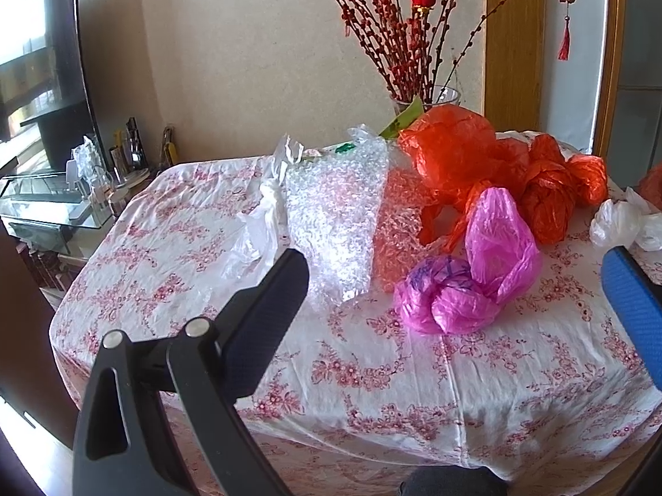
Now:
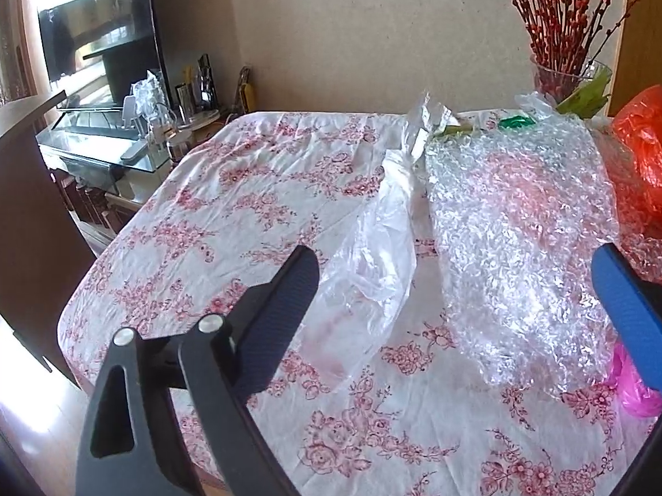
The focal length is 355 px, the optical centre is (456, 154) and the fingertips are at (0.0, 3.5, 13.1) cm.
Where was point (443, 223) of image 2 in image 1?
[291, 218]
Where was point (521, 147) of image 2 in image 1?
[340, 164]
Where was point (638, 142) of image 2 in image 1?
[410, 148]
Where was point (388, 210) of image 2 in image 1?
[261, 216]
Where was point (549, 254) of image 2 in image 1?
[341, 225]
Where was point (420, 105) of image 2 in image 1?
[283, 145]
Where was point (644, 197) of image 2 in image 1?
[428, 186]
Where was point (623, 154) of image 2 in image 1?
[405, 158]
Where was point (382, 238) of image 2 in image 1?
[258, 233]
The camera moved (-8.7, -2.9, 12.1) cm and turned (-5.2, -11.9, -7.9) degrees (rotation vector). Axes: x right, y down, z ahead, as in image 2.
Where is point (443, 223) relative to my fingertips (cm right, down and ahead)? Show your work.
Same point in image 1: (291, 218)
Lens distortion: too large to triangulate
Depth ≈ 22.1 cm
Right of the camera = (x - centre x) × depth / focal length = (443 - 456) × 22.1 / 355 = -0.8 cm
Down from the camera = (y - centre y) × depth / focal length = (223 - 154) × 22.1 / 355 = 4.3 cm
From the fingertips = (right, down, depth) - fingertips = (-0.8, 4.3, 22.1) - (0.0, 3.5, 13.1) = (-0.8, 0.8, 9.0) cm
Between the fingers? no
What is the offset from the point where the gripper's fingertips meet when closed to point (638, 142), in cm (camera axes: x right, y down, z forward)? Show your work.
Same point in image 1: (410, 148)
Lens distortion: too large to triangulate
Depth ≈ 20.7 cm
Right of the camera ≈ 11.8 cm
Down from the camera ≈ -0.8 cm
From the fingertips = (right, down, depth) - fingertips = (11.8, -0.8, 20.7) - (0.0, 3.5, 13.1) = (11.8, -4.3, 7.6) cm
Between the fingers? no
